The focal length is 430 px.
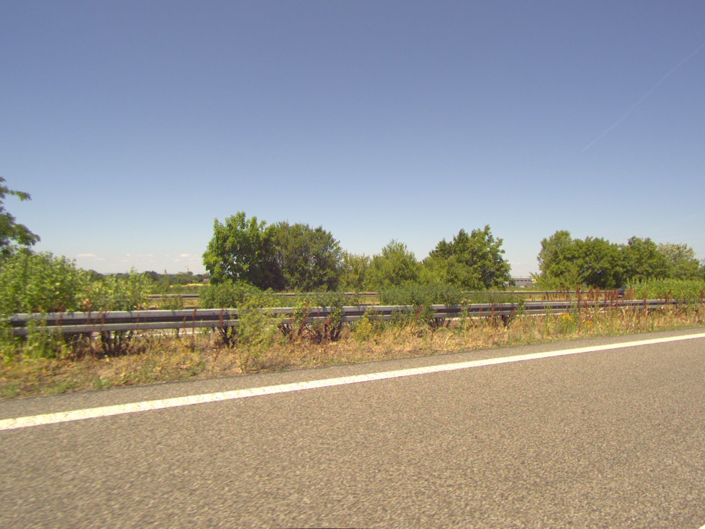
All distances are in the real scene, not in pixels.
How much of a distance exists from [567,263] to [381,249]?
96.9ft

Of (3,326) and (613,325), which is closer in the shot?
(3,326)

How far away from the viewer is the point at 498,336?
32.2 feet

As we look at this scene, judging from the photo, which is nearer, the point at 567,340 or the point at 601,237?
the point at 567,340

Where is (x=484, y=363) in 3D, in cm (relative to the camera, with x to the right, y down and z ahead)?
(211, 153, 706)

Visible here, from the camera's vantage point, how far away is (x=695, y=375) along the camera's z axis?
6699 millimetres

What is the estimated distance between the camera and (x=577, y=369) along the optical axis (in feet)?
22.1

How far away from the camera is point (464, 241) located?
49.1 meters

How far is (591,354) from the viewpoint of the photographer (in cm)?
810

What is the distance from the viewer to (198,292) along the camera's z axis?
7.78 metres

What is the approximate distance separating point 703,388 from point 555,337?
392cm

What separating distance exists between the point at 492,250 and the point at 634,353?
138 ft

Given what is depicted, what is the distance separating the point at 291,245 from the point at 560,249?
4321 cm

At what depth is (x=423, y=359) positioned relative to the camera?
285 inches

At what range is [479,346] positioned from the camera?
8472 mm

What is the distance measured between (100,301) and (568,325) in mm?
10490

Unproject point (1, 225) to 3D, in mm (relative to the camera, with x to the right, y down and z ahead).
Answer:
(-19441, -2065, 22920)

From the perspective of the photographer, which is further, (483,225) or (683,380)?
(483,225)

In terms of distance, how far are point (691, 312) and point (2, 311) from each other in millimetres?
18360

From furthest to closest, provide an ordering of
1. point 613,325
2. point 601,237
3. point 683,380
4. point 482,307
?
point 601,237 → point 613,325 → point 482,307 → point 683,380

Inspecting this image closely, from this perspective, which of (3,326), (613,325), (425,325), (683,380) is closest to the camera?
(3,326)

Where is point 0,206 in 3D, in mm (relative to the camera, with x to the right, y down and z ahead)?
(-20657, -3248, 24326)

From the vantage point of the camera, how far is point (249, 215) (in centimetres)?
3312
